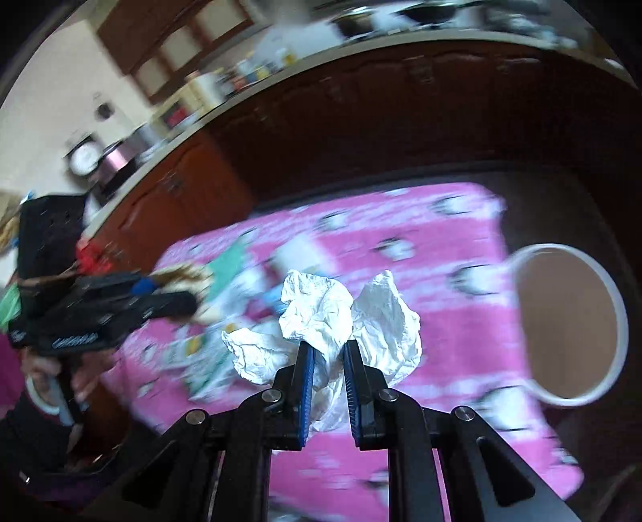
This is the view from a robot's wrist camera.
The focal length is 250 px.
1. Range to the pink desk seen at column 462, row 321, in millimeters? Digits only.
220
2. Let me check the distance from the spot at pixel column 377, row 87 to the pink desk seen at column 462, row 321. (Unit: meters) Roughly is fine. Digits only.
1.13
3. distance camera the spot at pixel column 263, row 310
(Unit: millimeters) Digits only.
332
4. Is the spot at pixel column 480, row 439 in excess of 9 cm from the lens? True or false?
False
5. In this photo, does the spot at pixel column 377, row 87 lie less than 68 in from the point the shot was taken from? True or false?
True
